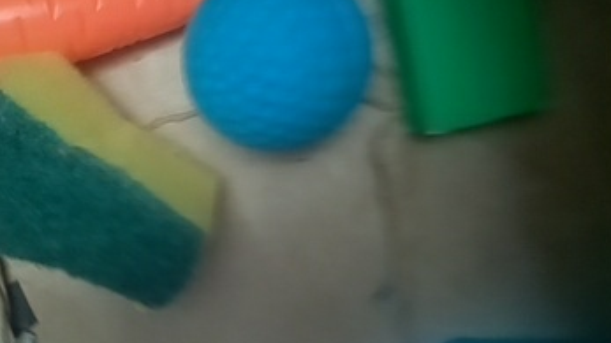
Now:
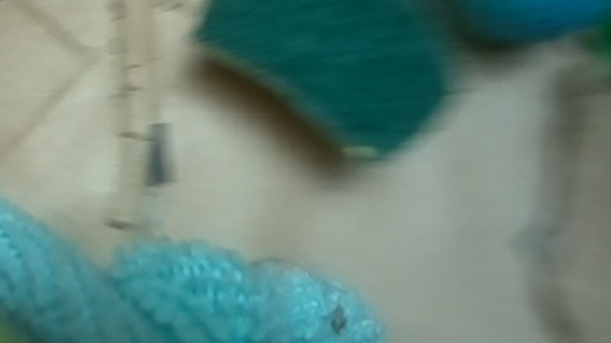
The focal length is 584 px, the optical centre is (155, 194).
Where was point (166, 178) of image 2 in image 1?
[28, 324]
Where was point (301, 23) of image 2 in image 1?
[44, 231]
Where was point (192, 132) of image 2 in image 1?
[40, 282]
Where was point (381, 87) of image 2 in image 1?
[129, 260]
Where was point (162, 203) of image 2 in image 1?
[36, 340]
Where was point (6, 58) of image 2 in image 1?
out of view
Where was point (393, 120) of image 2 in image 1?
[151, 280]
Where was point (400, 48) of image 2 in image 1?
[130, 230]
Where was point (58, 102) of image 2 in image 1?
out of view
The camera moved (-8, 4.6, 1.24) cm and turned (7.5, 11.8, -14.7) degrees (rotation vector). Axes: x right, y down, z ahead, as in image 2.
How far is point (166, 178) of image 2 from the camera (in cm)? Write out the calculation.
Match in image 1: (28, 324)
Lens distortion: small
Without the rotation = (28, 324) rotated by (-7.5, -11.8, 14.7) degrees = (-156, 362)
Shift in x = -156 - 166 = -322 px
Pixels from centre = -156 - 155 = -311 px
Depth = (focal length × move right - pixels from centre × move ahead) / shift = (584 × (-8) - (-311) × 1.24) / (-322) = (-4672 - (-385.64)) / (-322) = -4286.36 / (-322) = 13.3 cm
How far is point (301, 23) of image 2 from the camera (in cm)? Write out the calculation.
Match in image 1: (44, 231)
Lens distortion: small
Without the rotation = (44, 231) rotated by (-7.5, -11.8, 14.7) degrees = (-106, 265)
Shift in x = -106 - 301 = -407 px
Pixels from centre = -106 - 155 = -261 px
Depth = (focal length × move right - pixels from centre × move ahead) / shift = (584 × (-8) - (-261) × 1.24) / (-407) = (-4672 - (-323.64)) / (-407) = -4348.36 / (-407) = 10.7 cm
